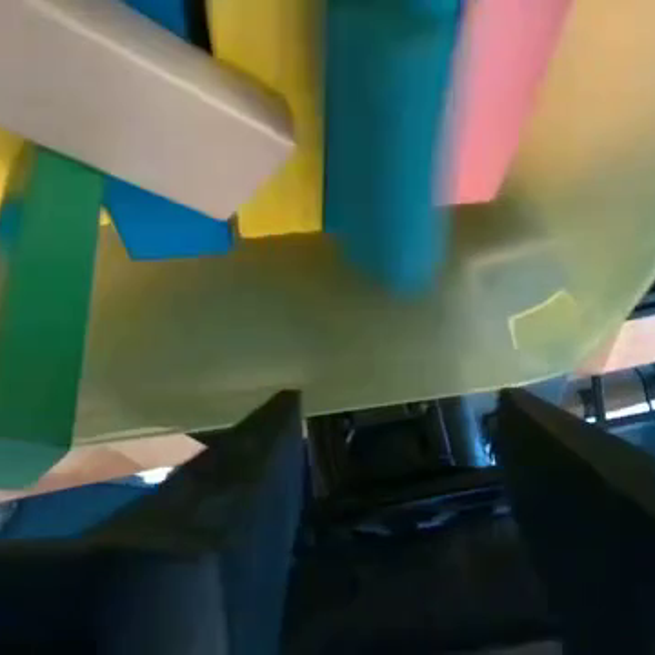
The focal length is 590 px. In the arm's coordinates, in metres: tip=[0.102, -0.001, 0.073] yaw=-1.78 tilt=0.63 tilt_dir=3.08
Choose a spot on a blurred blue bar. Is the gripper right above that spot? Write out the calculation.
Blurred blue bar: pixel (388, 135)
Spot straight below the gripper: (360, 202)
Offset right in the picture ≈ 0.005 m
Offset up in the picture ≈ 0.021 m
Picture right, in the arm's axes = (cos(yaw), sin(yaw)) = (cos(-1.78), sin(-1.78)) = (-0.208, -0.978)
Picture up, in the arm's axes = (-sin(yaw), cos(yaw)) = (0.978, -0.208)
Move = offset right · picture right + offset up · picture up = 0.005 · (-0.208, -0.978) + 0.021 · (0.978, -0.208) = (0.019, -0.009) m
New position = tip + move = (0.102, -0.001) + (0.019, -0.009) = (0.121, -0.010) m
Length of the move = √(0.019² + (-0.009)²) = 0.021 m
Lined up (within 0.02 m)? 0.021 ≥ 0.02, so no
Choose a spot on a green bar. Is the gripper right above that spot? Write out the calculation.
Green bar: pixel (35, 312)
Spot straight below the gripper: (360, 202)
Offset right in the picture ≈ -0.064 m
Offset up in the picture ≈ 0.015 m (measured in the arm's xy plane; from this camera angle, the point appears below the landing spot)
Picture right, in the arm's axes = (cos(yaw), sin(yaw)) = (cos(-1.78), sin(-1.78)) = (-0.208, -0.978)
Picture up, in the arm's axes = (-sin(yaw), cos(yaw)) = (0.978, -0.208)
Move = offset right · picture right + offset up · picture up = -0.064 · (-0.208, -0.978) + 0.015 · (0.978, -0.208) = (0.028, 0.059) m
New position = tip + move = (0.102, -0.001) + (0.028, 0.059) = (0.130, 0.058) m
Length of the move = √(0.028² + 0.059²) = 0.065 m
Lined up (within 0.02 m)? 0.065 ≥ 0.02, so no
